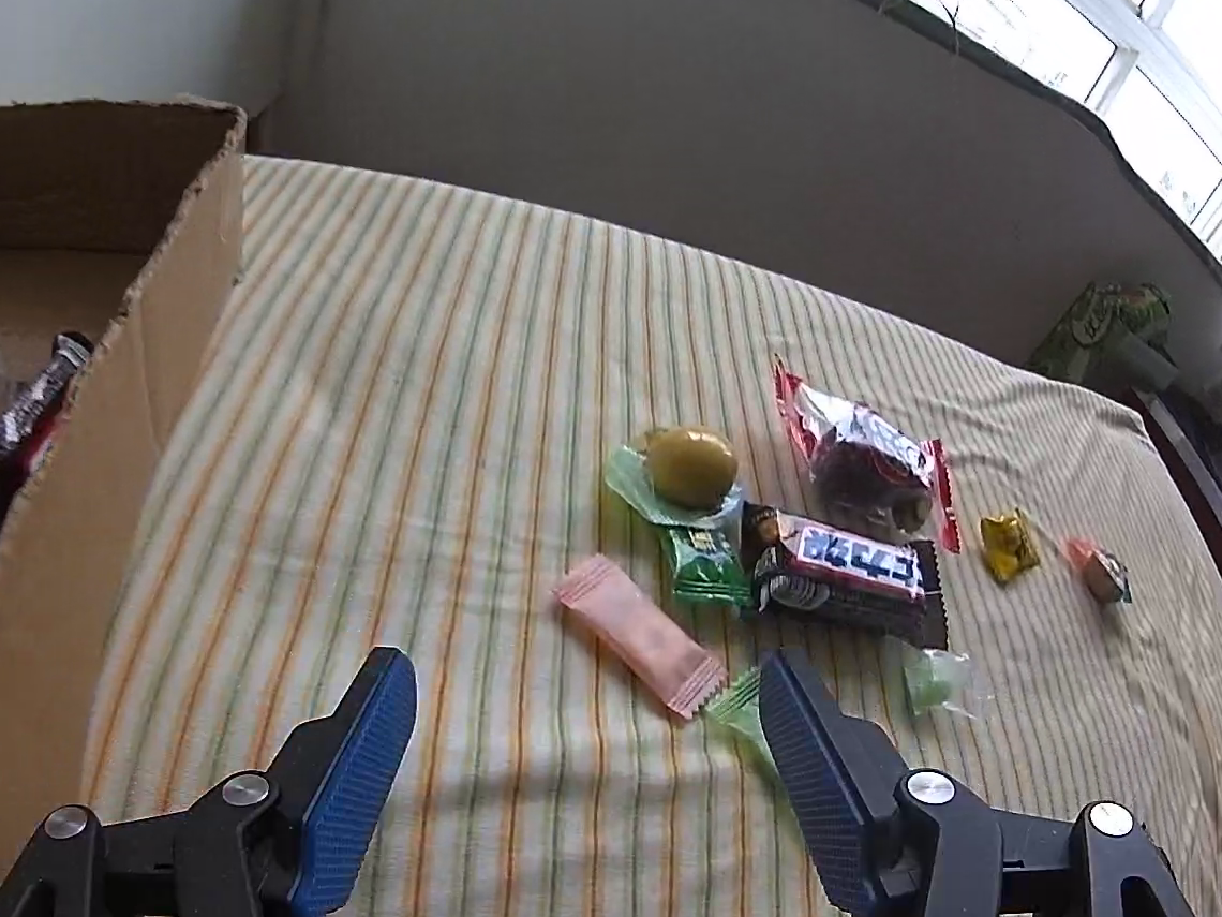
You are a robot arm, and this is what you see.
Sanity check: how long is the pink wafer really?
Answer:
5.1 cm
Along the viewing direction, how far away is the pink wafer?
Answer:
16.8 cm
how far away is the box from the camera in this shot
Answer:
8.8 cm
